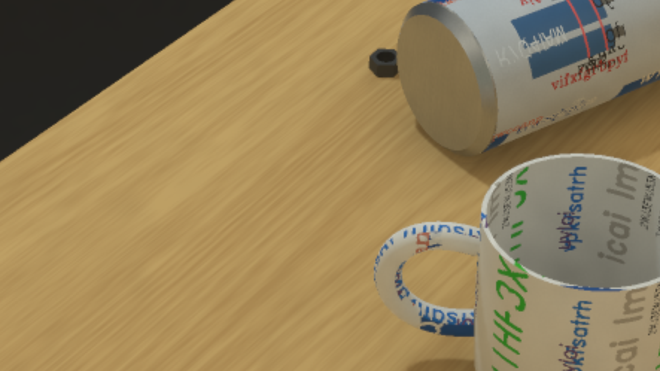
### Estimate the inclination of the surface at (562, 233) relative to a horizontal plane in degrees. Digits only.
89

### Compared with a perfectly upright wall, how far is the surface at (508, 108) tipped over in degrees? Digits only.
5

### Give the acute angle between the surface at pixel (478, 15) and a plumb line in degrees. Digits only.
77

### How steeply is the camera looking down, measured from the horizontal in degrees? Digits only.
38

